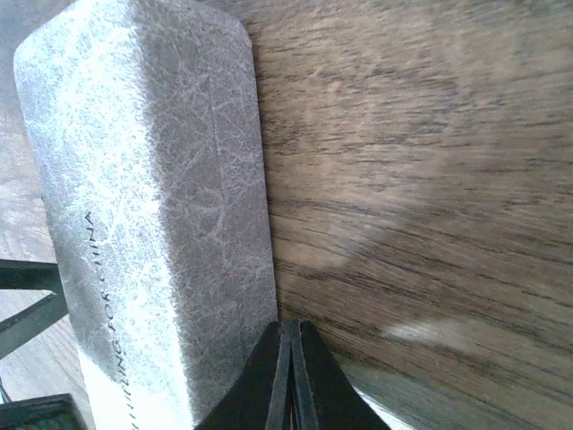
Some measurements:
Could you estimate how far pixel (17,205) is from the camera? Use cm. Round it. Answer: 25 cm
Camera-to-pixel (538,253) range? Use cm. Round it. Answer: 6 cm
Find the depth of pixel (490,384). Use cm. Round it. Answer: 7 cm
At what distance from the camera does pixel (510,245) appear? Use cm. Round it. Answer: 6 cm
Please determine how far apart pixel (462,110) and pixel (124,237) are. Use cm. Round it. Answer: 7 cm
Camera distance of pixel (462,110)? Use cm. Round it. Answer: 6 cm
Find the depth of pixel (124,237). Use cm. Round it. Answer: 8 cm
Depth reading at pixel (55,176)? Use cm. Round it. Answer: 9 cm
